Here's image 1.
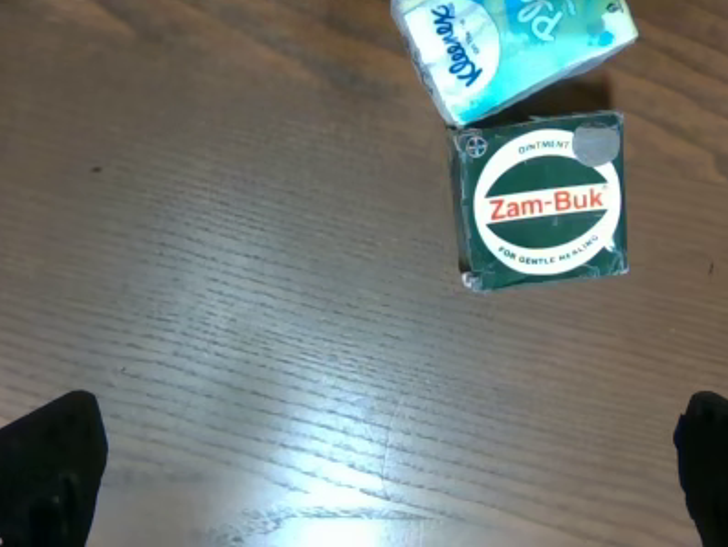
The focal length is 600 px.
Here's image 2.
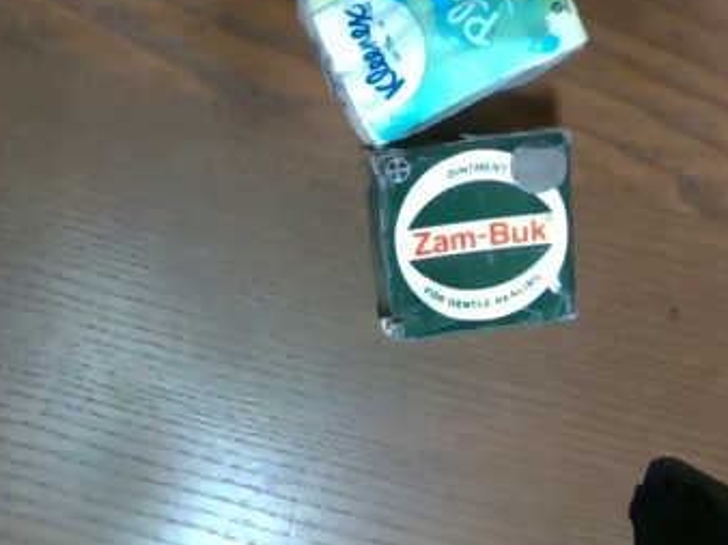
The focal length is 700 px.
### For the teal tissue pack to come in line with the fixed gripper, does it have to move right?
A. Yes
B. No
B

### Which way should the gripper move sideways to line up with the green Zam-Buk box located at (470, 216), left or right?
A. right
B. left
A

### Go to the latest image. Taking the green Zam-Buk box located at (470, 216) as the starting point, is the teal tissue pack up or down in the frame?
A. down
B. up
B

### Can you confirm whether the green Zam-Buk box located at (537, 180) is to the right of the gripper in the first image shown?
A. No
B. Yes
B

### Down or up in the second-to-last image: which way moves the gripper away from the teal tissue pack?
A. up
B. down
B

